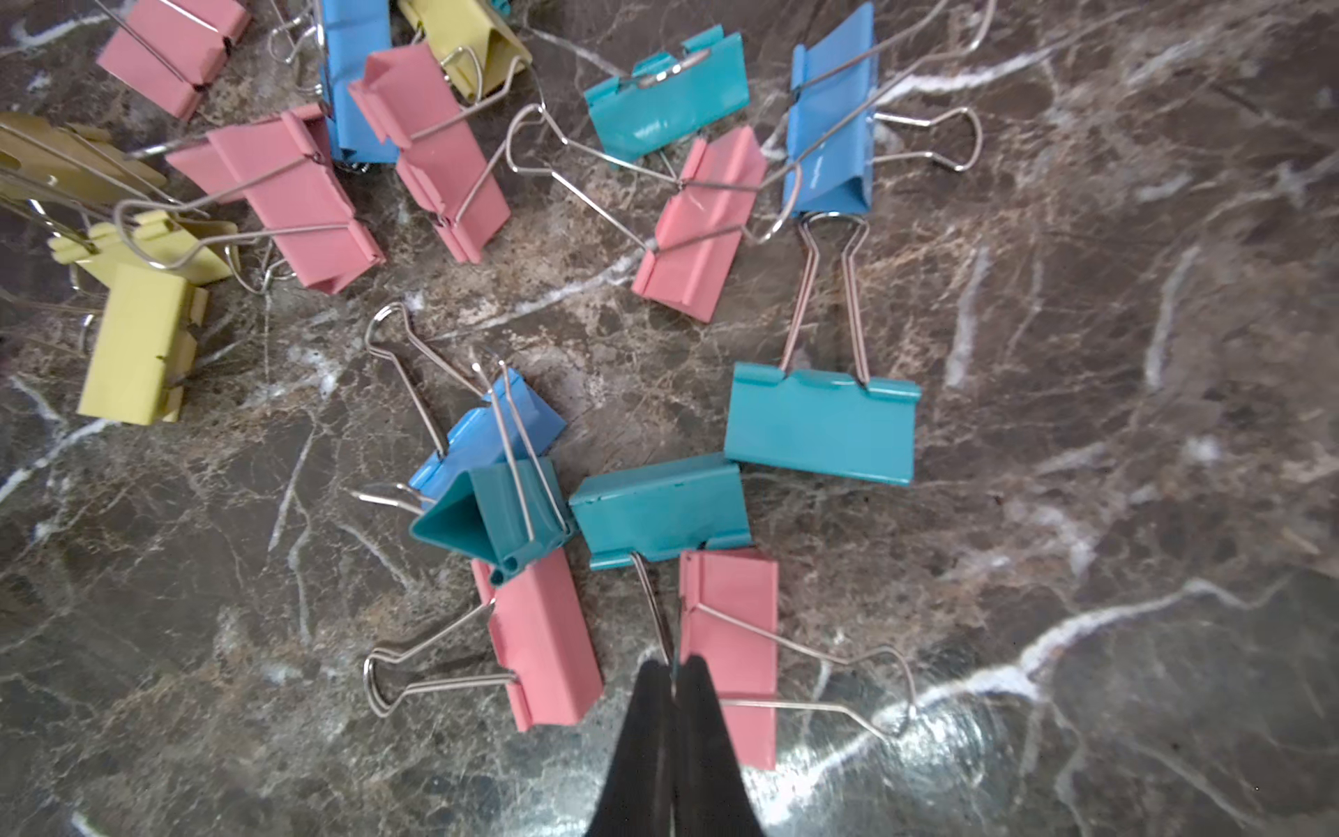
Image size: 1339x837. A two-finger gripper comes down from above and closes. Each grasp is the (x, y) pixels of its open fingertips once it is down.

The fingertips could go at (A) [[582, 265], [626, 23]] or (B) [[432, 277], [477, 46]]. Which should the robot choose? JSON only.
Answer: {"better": "B", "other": "misses"}

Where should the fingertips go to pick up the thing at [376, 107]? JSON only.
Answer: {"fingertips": [[414, 257], [469, 60]]}

